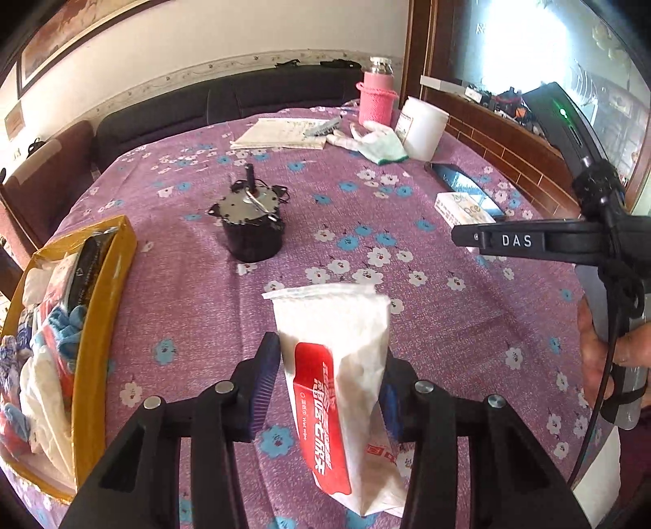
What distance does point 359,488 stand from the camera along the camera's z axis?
0.08m

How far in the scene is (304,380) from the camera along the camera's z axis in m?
0.10

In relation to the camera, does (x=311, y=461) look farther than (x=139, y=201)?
No

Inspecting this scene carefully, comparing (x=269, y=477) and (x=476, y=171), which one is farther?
(x=476, y=171)

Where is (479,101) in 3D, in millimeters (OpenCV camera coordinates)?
(709, -789, 778)

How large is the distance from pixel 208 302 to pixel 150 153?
544 millimetres

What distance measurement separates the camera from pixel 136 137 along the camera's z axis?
102.7 cm

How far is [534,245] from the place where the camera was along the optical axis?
0.310 ft

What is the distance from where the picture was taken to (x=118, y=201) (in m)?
0.33

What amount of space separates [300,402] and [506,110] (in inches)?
49.21

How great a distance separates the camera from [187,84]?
3.531 feet

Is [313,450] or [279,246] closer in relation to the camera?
[313,450]

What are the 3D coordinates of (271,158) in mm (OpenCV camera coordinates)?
(-91, -197, 391)

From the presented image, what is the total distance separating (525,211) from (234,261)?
1.423ft

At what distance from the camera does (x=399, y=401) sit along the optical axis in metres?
0.07

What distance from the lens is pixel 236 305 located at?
0.21 m

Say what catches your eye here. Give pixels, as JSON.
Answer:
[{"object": "red label", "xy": [317, 414]}, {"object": "yellow box", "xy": [101, 285]}]

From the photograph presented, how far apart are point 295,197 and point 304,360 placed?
0.822 feet
